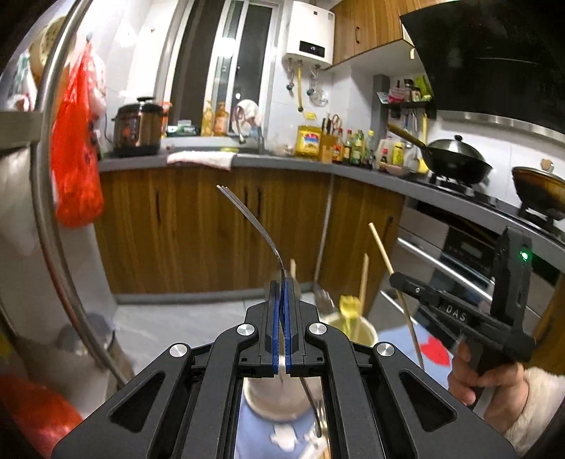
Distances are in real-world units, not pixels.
spatial distance pixel (274,226) to pixel (433,209)	725mm
pixel (310,370) to pixel (249,275) dist	1109mm
pixel (274,226) camera range	1077mm
pixel (204,288) depth from viewpoint	1084mm
depth at pixel (249,275)	1142mm
pixel (193,283) vs pixel (310,370) closest	pixel (310,370)
